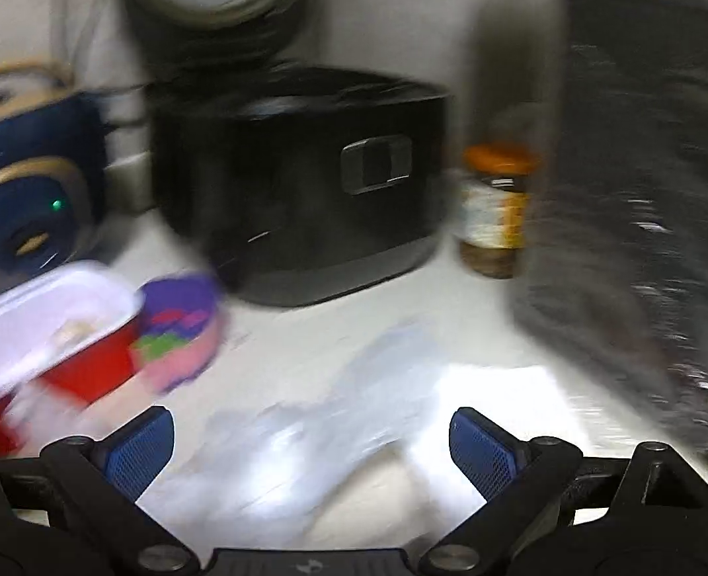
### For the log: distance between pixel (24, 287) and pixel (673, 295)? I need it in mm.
around 457 mm

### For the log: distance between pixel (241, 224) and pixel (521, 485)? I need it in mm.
around 311 mm

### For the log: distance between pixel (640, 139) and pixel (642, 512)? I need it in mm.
around 241 mm

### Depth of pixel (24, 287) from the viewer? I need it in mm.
around 330 mm

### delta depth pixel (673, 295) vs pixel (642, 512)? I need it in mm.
around 184 mm

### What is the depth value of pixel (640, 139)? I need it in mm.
around 235 mm

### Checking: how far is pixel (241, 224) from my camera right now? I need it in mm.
around 356 mm

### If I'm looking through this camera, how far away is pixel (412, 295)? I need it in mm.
around 434 mm

